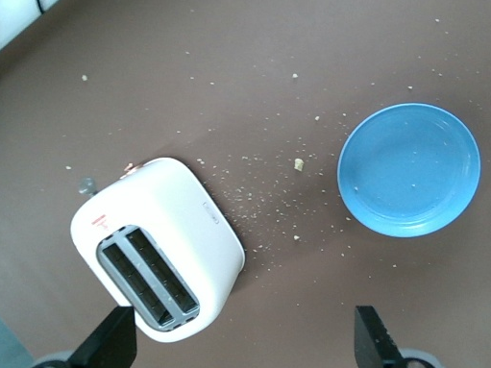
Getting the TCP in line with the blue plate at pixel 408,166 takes 21.2 centimetres right and 3.8 centimetres up.
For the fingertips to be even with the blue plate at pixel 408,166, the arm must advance 38.6 centimetres.
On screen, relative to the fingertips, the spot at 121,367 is lower.
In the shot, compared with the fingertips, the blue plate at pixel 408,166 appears higher.
